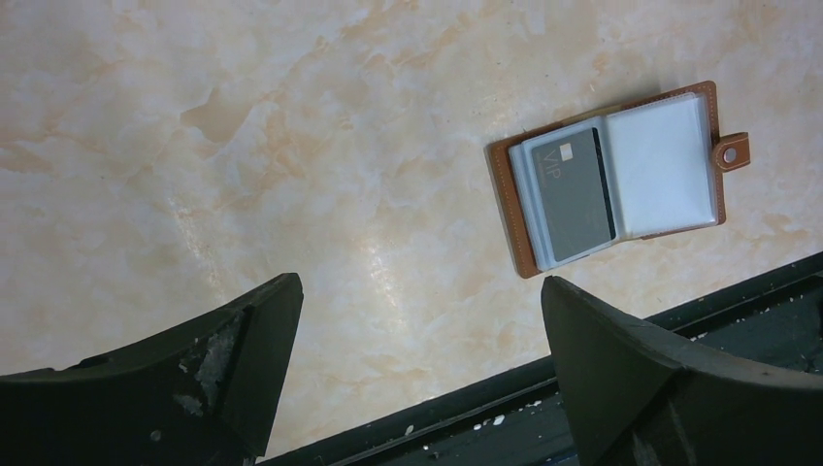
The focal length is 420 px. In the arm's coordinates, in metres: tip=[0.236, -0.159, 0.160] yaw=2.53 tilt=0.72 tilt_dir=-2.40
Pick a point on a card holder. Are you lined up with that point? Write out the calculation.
Card holder: at (649, 165)
Where the gripper would land, going straight down: (380, 225)
Offset right in the picture ≈ 0.188 m
Offset up in the picture ≈ 0.042 m
Picture right, in the arm's axes = (cos(yaw), sin(yaw)) = (cos(2.53), sin(2.53)) = (-0.819, 0.574)
Picture up, in the arm's axes = (-sin(yaw), cos(yaw)) = (-0.574, -0.819)
Move = offset right × picture right + offset up × picture up = 0.188 × (-0.819, 0.574) + 0.042 × (-0.574, -0.819) = (-0.178, 0.074) m
New position = tip + move = (0.236, -0.159) + (-0.178, 0.074) = (0.058, -0.085) m
Length of the move = √((-0.178)² + 0.074²) = 0.193 m
Lined up (within 0.02 m)? 0.193 ≥ 0.02, so no
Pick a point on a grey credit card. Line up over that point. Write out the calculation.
Grey credit card: at (567, 159)
Where the gripper would land, going straight down: (380, 225)
Offset right in the picture ≈ 0.129 m
Offset up in the picture ≈ 0.045 m
Picture right, in the arm's axes = (cos(yaw), sin(yaw)) = (cos(2.53), sin(2.53)) = (-0.819, 0.574)
Picture up, in the arm's axes = (-sin(yaw), cos(yaw)) = (-0.574, -0.819)
Move = offset right × picture right + offset up × picture up = 0.129 × (-0.819, 0.574) + 0.045 × (-0.574, -0.819) = (-0.131, 0.037) m
New position = tip + move = (0.236, -0.159) + (-0.131, 0.037) = (0.105, -0.122) m
Length of the move = √((-0.131)² + 0.037²) = 0.136 m
Lined up before the move (within 0.02 m)? 0.136 ≥ 0.02, so no
